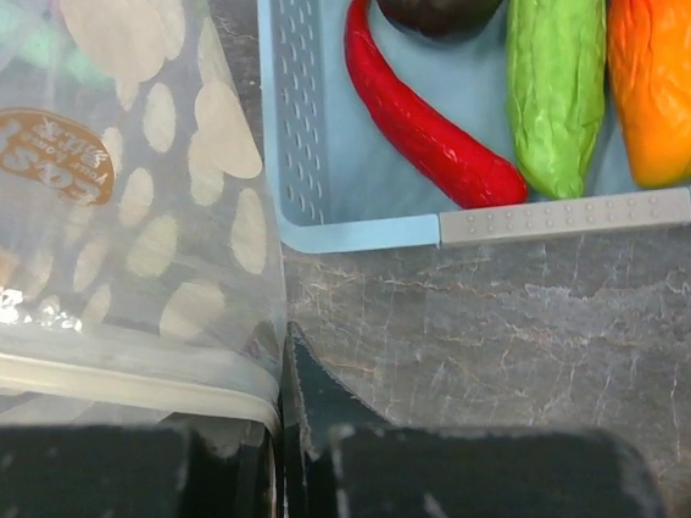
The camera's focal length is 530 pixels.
* **range delta the point at (689, 171) minus the basket near (561, 216):** 49mm.
* **Euclidean distance the food near (686, 63) to the basket near (561, 216):** 94mm.
* **nearer of the point at (382, 70) and the point at (417, 239):** The point at (417, 239).
* **the food near (686, 63) depth:** 225mm.
* **measured distance the point at (300, 200) to the point at (389, 332):** 87mm.
